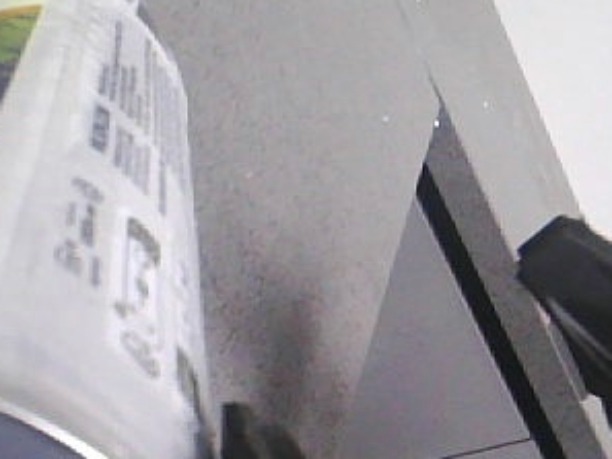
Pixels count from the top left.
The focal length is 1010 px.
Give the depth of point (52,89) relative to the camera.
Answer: 14 cm
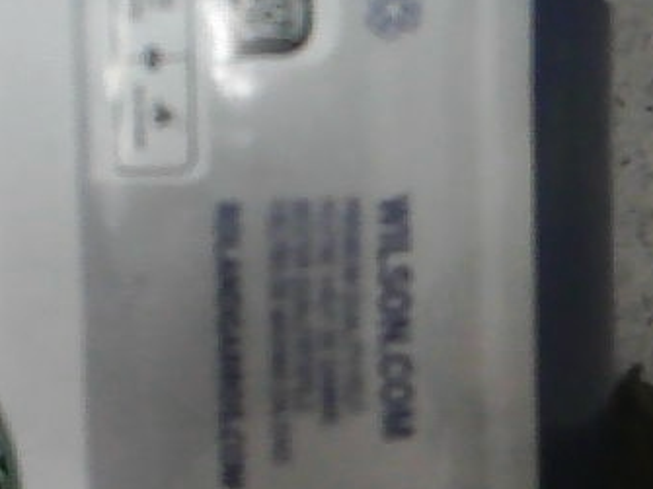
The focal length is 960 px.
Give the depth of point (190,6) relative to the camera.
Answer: 7 cm
